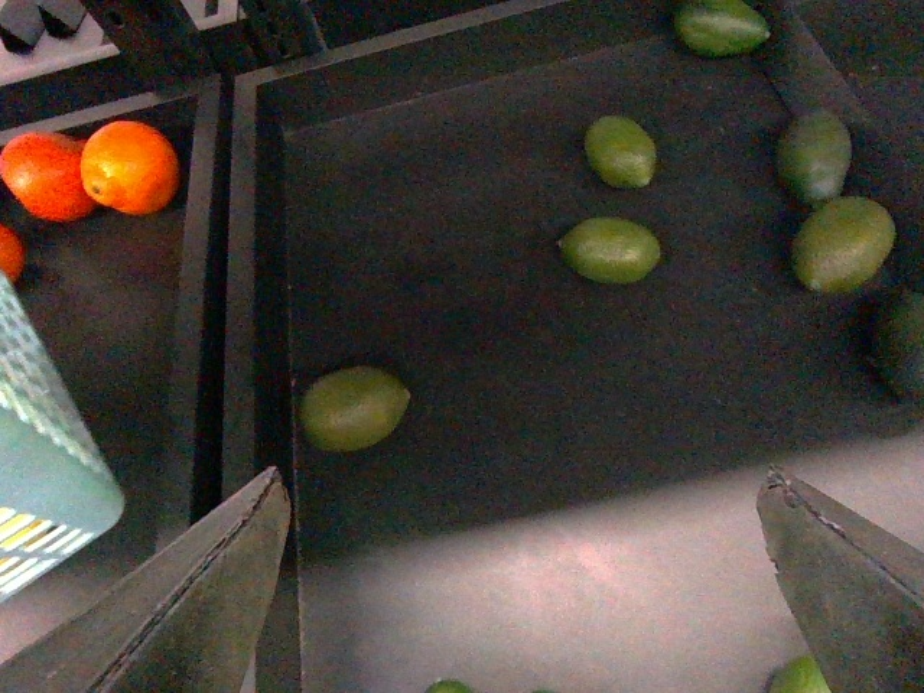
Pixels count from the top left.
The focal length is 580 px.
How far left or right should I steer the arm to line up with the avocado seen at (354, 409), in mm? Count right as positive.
-89
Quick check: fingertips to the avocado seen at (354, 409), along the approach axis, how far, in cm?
27.2
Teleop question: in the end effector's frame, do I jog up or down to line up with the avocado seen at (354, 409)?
down
